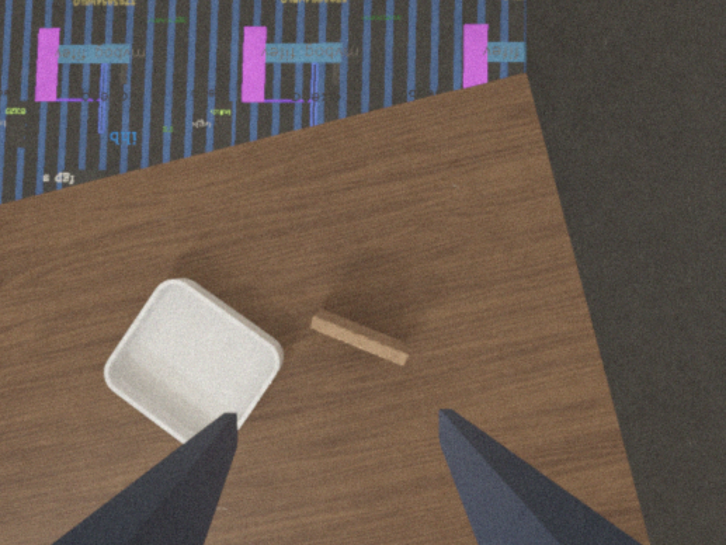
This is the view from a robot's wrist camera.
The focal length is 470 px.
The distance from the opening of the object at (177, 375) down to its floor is 1.4 centimetres.
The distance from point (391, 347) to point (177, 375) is 15.6 centimetres.
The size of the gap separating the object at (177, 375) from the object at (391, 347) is 3.2 centimetres.
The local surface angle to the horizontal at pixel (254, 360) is 0°.
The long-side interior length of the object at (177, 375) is 9.5 centimetres.
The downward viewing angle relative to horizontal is 87°.
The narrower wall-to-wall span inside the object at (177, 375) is 8.4 centimetres.
